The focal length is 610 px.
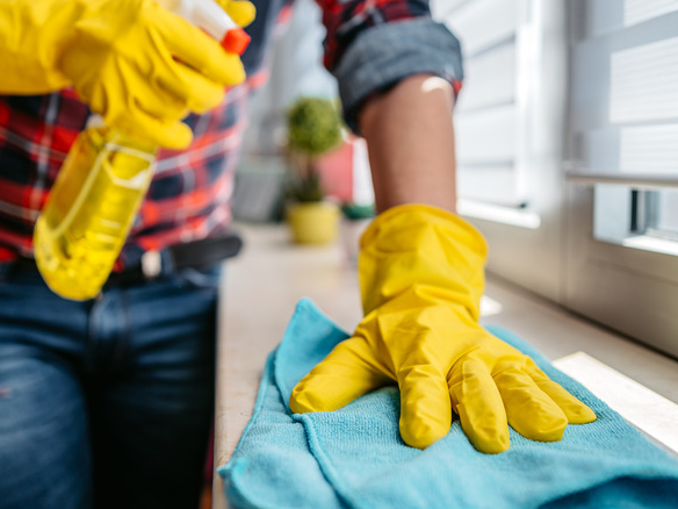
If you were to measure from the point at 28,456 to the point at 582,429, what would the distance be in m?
0.74

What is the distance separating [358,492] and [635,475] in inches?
6.6

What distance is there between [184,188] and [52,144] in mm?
212

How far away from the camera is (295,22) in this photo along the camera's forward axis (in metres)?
3.01

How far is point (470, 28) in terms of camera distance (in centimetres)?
128

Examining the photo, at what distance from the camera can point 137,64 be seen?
0.59m

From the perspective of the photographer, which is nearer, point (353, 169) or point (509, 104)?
point (509, 104)

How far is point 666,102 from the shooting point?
2.27ft

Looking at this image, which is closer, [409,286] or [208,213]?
[409,286]

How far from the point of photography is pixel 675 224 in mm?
798

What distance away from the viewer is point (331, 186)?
2.50 metres

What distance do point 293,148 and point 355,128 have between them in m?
1.23

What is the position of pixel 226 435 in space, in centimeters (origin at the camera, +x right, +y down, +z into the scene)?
(-9, 15, 51)

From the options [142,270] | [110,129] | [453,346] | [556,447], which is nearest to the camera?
[556,447]

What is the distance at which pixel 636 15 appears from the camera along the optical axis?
2.40 ft

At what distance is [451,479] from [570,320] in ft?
1.82

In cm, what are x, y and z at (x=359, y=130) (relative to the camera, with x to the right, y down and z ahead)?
(3, -17, 86)

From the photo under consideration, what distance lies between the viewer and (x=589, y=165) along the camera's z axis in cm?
84

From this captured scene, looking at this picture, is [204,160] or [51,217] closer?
[51,217]

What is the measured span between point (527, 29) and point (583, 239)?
409 mm

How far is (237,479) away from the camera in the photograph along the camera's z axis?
393mm

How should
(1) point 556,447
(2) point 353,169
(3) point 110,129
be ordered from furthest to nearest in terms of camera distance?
(2) point 353,169 → (3) point 110,129 → (1) point 556,447

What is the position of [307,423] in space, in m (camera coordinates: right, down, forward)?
(-0.02, 0.13, 0.47)
